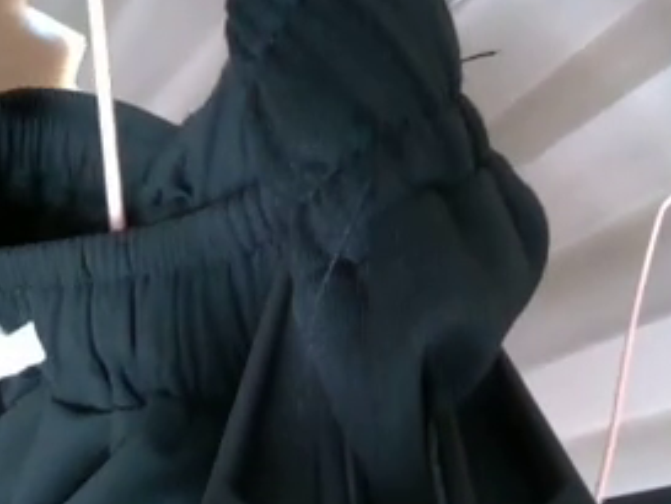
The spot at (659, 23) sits 71.6 centimetres from the camera.
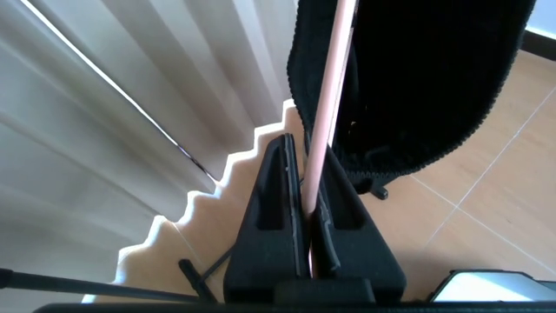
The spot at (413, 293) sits 95.1 centimetres from the camera.
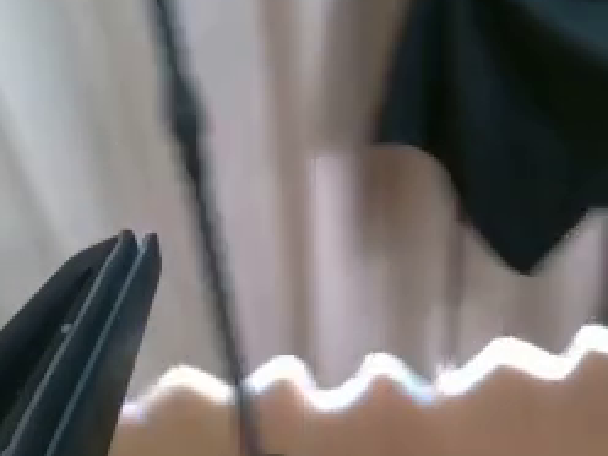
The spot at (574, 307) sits 145.4 centimetres from the camera.
